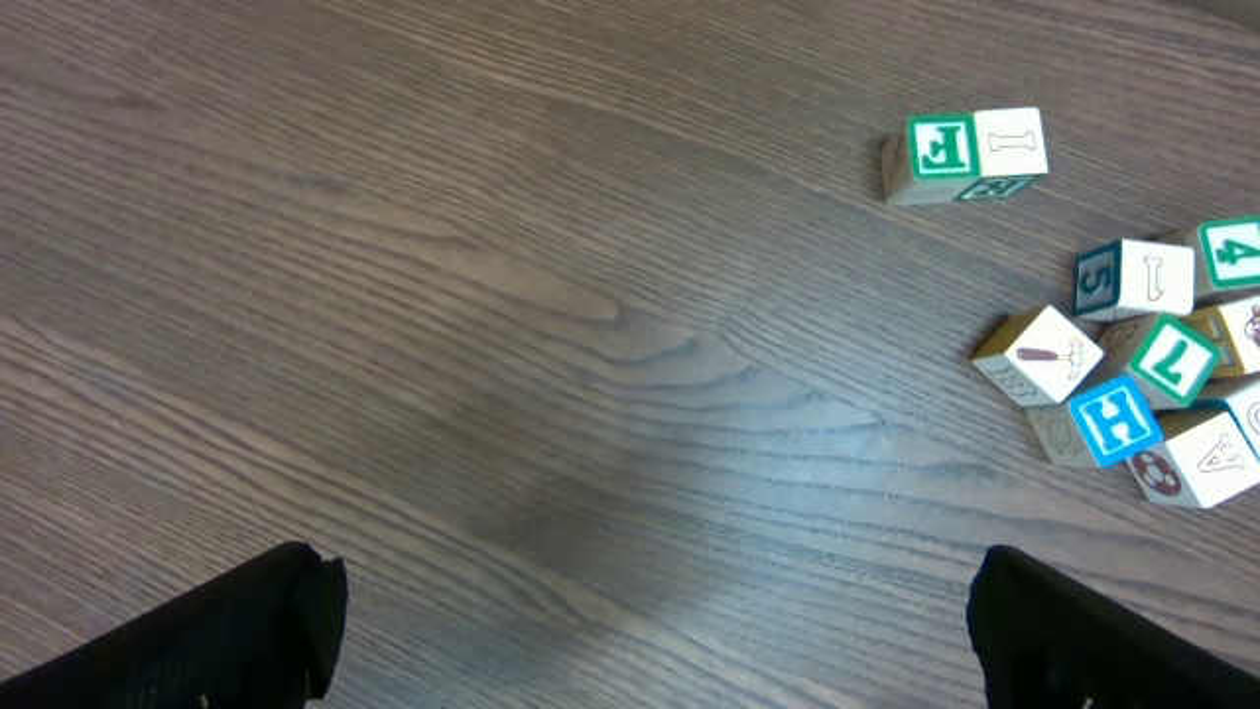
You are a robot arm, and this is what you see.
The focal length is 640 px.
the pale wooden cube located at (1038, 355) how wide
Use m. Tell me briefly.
0.04 meters or so.
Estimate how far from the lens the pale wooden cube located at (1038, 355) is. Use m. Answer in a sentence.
The depth is 0.27 meters.
